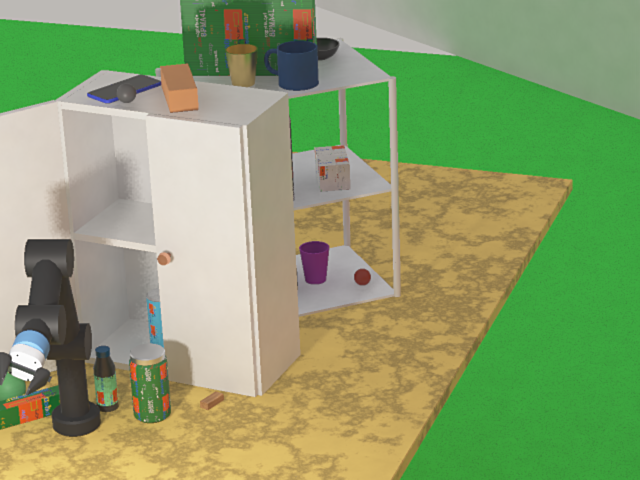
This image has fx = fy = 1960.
<question>What's the distance to the cup located at x=242, y=64 from the camera position?
1. 6.4 feet 2. 13.8 feet 3. 2.9 feet</question>
<answer>2. 13.8 feet</answer>
<question>Compare the depth of the ball located at x=126, y=93 and pixel x=597, y=467. Which is farther?
1. the ball located at x=126, y=93 2. pixel x=597, y=467</question>
<answer>2. pixel x=597, y=467</answer>
<question>Not the pixel distance, the real one: how far is the ball located at x=126, y=93 from the jar located at x=149, y=383?
1. 1.3 feet 2. 1.9 feet</question>
<answer>2. 1.9 feet</answer>
